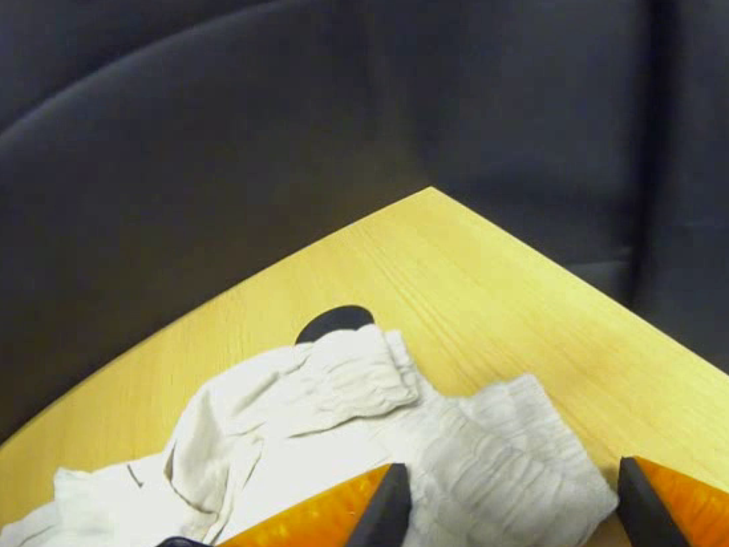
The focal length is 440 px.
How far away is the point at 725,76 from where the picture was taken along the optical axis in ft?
0.689

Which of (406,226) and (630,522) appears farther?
(406,226)

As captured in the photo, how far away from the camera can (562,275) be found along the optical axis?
22.2 centimetres

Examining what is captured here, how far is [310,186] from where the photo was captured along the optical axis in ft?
1.132

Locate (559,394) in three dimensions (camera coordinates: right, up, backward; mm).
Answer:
(82, -61, -163)

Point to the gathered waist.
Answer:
(502,478)

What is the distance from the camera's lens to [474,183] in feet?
1.250

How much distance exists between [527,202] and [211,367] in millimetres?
327

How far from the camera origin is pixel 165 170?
11.31 inches

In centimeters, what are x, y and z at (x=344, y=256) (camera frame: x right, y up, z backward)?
(-1.6, 1.5, -34.0)

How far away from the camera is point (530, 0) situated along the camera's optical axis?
0.848ft

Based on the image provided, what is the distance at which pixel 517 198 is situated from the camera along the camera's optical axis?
38.6 centimetres

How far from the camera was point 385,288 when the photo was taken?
28.2 cm

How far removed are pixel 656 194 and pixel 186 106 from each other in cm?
41.2

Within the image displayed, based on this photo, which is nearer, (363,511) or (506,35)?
(363,511)

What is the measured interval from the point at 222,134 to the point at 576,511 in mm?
322

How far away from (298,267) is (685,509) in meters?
0.324

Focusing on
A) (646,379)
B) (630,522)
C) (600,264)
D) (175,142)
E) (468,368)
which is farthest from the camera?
(600,264)
